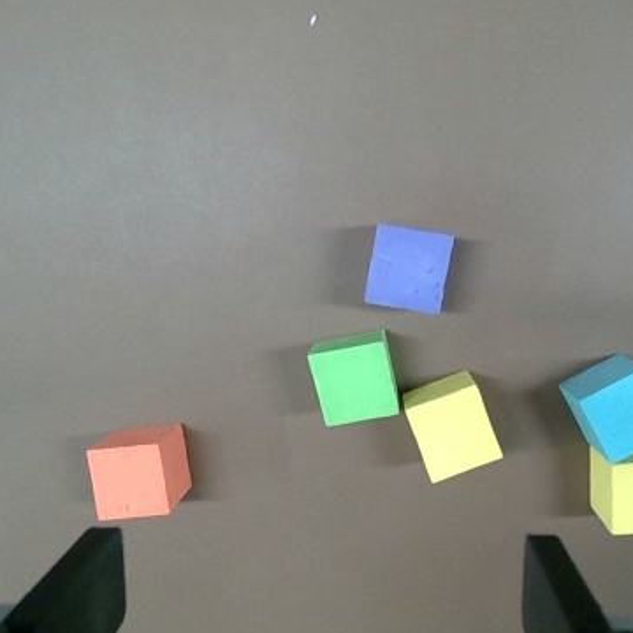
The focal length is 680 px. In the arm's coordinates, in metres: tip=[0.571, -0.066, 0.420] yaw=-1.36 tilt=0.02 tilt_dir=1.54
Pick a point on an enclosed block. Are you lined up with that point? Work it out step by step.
Enclosed block: at (138, 470)
Going straight down, the gripper lands at: (364, 352)
Error right in the picture ≈ -0.182 m
Error up in the picture ≈ -0.092 m
Picture right, in the arm's axes = (cos(yaw), sin(yaw)) = (cos(-1.36), sin(-1.36)) = (0.209, -0.978)
Picture up, in the arm's axes = (-sin(yaw), cos(yaw)) = (0.978, 0.209)
Move = error right × picture right + error up × picture up = -0.182 × (0.209, -0.978) + (-0.092) × (0.978, 0.209) = (-0.128, 0.159) m
New position = tip + move = (0.571, -0.066) + (-0.128, 0.159) = (0.443, 0.093) m
Length of the move = √((-0.128)² + 0.159²) = 0.204 m
Lined up (within 0.02 m)? 0.204 ≥ 0.02, so no
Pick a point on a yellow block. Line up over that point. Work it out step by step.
Yellow block: at (445, 410)
Going straight down, the gripper lands at: (364, 352)
Error right in the picture ≈ 0.063 m
Error up in the picture ≈ -0.047 m
Picture right, in the arm's axes = (cos(yaw), sin(yaw)) = (cos(-1.36), sin(-1.36)) = (0.209, -0.978)
Picture up, in the arm's axes = (-sin(yaw), cos(yaw)) = (0.978, 0.209)
Move = error right × picture right + error up × picture up = 0.063 × (0.209, -0.978) + (-0.047) × (0.978, 0.209) = (-0.033, -0.071) m
New position = tip + move = (0.571, -0.066) + (-0.033, -0.071) = (0.538, -0.137) m
Length of the move = √((-0.033)² + (-0.071)²) = 0.078 m
Lined up before the move (within 0.02 m)? 0.078 ≥ 0.02, so no
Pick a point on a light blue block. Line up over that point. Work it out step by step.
Light blue block: at (618, 405)
Going straight down, the gripper lands at: (364, 352)
Error right in the picture ≈ 0.196 m
Error up in the picture ≈ -0.045 m
Picture right, in the arm's axes = (cos(yaw), sin(yaw)) = (cos(-1.36), sin(-1.36)) = (0.209, -0.978)
Picture up, in the arm's axes = (-sin(yaw), cos(yaw)) = (0.978, 0.209)
Move = error right × picture right + error up × picture up = 0.196 × (0.209, -0.978) + (-0.045) × (0.978, 0.209) = (-0.003, -0.201) m
New position = tip + move = (0.571, -0.066) + (-0.003, -0.201) = (0.568, -0.267) m
Length of the move = √((-0.003)² + (-0.201)²) = 0.201 m
Lined up before the move (within 0.02 m)? 0.201 ≥ 0.02, so no
